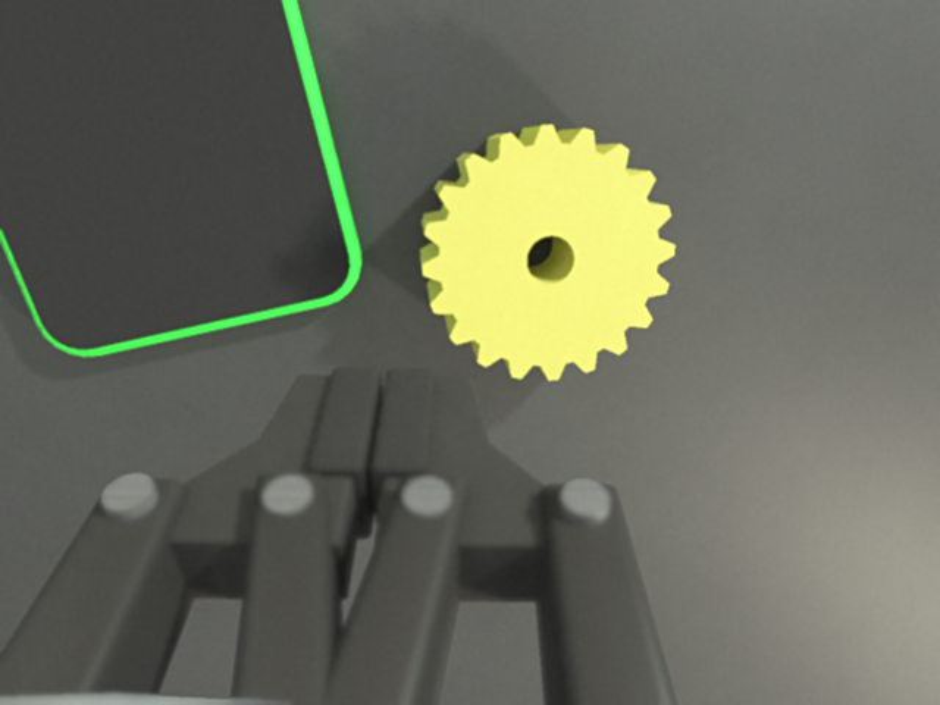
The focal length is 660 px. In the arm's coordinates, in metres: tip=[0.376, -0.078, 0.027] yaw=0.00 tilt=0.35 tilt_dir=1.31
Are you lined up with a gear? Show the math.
Gear: pixel (575, 272)
Spot straight below the gripper: (394, 280)
Error right in the image ~ 0.039 m
Error up in the image ~ 0.006 m
Image right, in the arm's axes = (cos(yaw), sin(yaw)) = (cos(0.00), sin(0.00)) = (1.000, 0.000)
Image up, in the arm's axes = (-sin(yaw), cos(yaw)) = (0.000, 1.000)
Move = error right * image right + error up * image up = 0.039 * (1.000, 0.000) + 0.006 * (0.000, 1.000) = (0.039, 0.006) m
Target = tip + move = (0.376, -0.078) + (0.039, 0.006) = (0.415, -0.072) m
Distance to move = sqrt(0.039**2 + 0.006**2) = 0.039 m
Lined up (within 0.02 m)? 0.039 >= 0.02, so no
